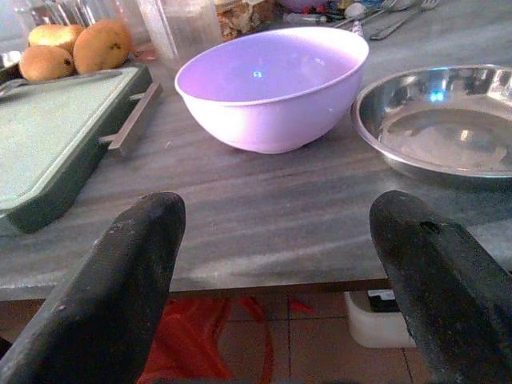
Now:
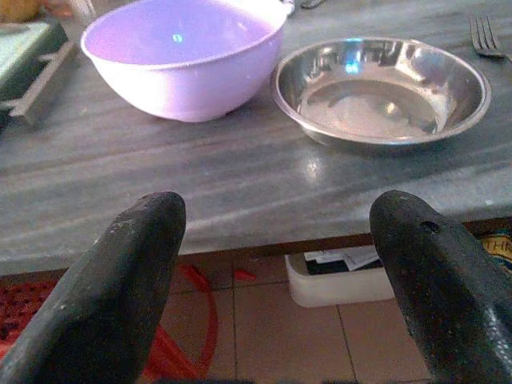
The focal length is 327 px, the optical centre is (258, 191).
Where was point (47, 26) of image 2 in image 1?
[136, 69]
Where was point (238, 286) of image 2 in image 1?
[294, 318]
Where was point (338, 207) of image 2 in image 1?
hidden
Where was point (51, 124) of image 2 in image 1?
[140, 156]
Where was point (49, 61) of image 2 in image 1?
[138, 100]
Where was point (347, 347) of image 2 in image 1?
out of view
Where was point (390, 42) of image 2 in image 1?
[481, 70]
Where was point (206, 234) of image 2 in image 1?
[291, 267]
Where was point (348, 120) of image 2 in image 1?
[434, 150]
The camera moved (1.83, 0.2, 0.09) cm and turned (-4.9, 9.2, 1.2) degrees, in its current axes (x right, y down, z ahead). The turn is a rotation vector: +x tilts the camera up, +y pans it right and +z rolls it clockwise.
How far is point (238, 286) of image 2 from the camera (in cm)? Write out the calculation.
Match in image 1: (294, 318)
Lens distortion: small
Without the rotation = (294, 318) rotated by (4.9, -9.2, -1.2) degrees = (243, 286)
Shift in x = 243 - 238 = 5 px, too small to triangulate
Depth: about 91.5 cm
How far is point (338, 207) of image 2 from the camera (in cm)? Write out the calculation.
Match in image 1: hidden, so can't triangulate
Depth: about 18.2 cm
